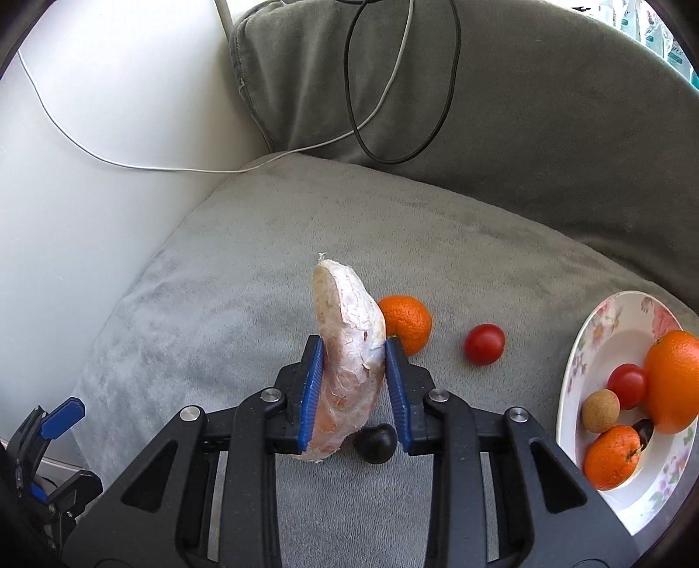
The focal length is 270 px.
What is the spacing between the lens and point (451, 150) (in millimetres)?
222

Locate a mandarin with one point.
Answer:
(611, 456)

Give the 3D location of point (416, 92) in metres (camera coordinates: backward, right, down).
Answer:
(-0.191, 0.057, -0.161)

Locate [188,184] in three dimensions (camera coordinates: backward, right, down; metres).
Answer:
(-0.277, -0.201, -0.114)

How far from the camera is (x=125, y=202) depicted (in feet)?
0.696

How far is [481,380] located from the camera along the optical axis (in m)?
0.140

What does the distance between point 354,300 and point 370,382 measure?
0.119 feet

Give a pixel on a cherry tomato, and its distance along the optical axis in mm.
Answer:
[484, 344], 136 mm

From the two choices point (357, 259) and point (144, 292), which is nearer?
point (357, 259)

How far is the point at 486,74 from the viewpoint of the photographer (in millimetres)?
143

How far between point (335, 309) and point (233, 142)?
1.026ft

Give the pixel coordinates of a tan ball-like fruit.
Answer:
[600,410]

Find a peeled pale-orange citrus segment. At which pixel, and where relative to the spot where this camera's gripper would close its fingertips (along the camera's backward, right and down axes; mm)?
[349, 332], offset (20, -2, -14)

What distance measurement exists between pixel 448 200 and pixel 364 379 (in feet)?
0.599

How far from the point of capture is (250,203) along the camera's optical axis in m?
0.272

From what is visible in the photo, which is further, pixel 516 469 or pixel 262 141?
pixel 262 141

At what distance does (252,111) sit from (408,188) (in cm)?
22.7

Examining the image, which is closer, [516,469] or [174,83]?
[516,469]

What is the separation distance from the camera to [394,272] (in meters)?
0.193

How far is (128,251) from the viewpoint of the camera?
235mm

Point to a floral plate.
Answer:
(611,332)

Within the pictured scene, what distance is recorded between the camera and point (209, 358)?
0.175 m

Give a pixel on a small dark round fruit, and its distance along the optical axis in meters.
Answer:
(375, 443), 0.119 meters
